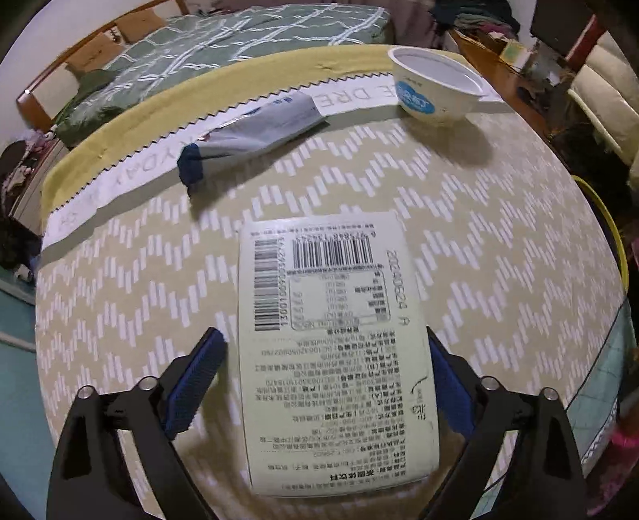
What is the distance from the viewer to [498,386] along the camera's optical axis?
0.06m

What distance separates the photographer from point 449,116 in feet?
0.57

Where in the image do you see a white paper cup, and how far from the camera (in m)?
(437, 92), 0.147 m

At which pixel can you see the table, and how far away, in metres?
(480, 241), 0.144 metres

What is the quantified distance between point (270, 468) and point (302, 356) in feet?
0.15

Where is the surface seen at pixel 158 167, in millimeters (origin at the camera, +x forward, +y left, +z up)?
(173, 139, 81)

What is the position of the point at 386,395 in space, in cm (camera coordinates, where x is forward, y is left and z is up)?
(8.2, -2.6, -5.1)

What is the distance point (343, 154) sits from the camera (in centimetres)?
17.2

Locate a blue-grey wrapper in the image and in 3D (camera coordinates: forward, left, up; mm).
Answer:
(253, 135), at (161, 48, 91)

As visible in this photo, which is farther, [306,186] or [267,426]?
[306,186]

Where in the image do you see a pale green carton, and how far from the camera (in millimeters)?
(334, 347), 90 millimeters

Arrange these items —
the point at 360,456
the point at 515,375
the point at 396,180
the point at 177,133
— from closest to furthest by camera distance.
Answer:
the point at 360,456
the point at 515,375
the point at 396,180
the point at 177,133

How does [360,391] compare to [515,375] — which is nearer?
[360,391]

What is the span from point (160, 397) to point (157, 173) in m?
0.18

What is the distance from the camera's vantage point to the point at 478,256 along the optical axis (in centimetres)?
14.0

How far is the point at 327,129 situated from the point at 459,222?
0.12 m

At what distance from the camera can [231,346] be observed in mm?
120

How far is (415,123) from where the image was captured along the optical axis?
19.2 centimetres

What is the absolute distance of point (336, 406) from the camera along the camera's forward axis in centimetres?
8.1

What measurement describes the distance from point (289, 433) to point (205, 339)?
0.180 feet

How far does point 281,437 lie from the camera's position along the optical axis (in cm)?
7.3
